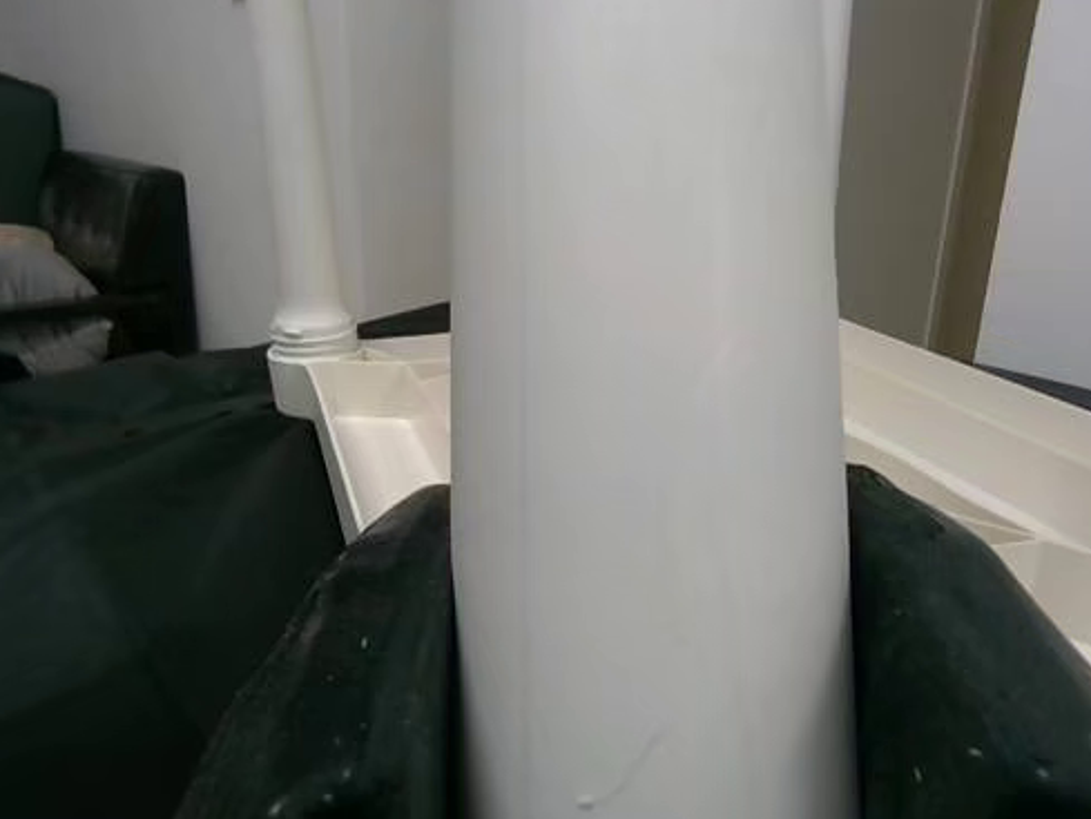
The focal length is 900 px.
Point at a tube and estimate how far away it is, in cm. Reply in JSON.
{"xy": [654, 440], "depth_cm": 6.8}
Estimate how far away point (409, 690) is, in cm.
6.1
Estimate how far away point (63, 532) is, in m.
0.356
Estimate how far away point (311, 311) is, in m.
0.522
